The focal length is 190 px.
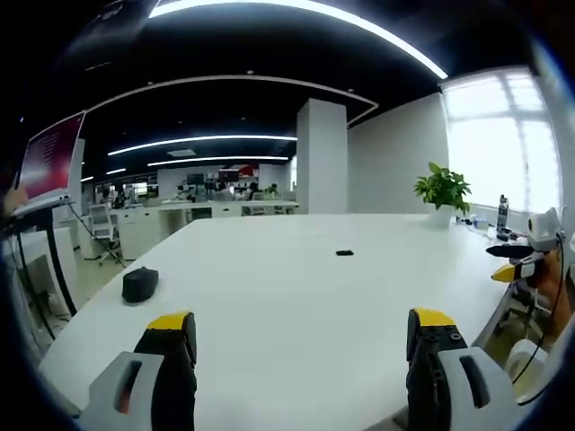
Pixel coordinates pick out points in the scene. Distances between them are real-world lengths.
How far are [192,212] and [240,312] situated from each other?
3009 mm

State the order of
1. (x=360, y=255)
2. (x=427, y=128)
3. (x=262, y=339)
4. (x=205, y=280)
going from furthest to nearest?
(x=427, y=128) > (x=360, y=255) > (x=205, y=280) > (x=262, y=339)

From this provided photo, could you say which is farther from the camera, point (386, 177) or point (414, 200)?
point (386, 177)

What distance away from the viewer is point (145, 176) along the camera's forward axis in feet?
14.600

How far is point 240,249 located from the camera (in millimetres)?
462

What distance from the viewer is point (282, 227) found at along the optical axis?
0.765 metres

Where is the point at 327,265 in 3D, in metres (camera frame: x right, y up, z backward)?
(0.064, -0.078, -0.371)

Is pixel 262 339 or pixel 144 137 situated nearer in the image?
pixel 262 339

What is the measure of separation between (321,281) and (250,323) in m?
0.147

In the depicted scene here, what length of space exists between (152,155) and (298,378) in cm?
629.9

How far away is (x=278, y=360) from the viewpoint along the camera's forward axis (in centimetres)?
13.8

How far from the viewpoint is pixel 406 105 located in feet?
7.373

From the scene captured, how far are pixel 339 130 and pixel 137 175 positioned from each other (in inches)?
234.16

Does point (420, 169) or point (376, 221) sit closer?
point (376, 221)

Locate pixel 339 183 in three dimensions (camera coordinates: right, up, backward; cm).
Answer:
(80.2, 78.1, -338.9)

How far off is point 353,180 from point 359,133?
3.354 feet

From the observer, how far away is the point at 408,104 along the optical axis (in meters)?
2.208

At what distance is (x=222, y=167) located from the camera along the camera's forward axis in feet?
16.877

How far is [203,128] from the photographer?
380.3 centimetres

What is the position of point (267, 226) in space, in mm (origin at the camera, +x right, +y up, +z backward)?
(-116, -3, -778)

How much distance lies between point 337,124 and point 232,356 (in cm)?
369.3

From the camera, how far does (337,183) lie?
3.379 meters

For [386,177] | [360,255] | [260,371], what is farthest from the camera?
[386,177]
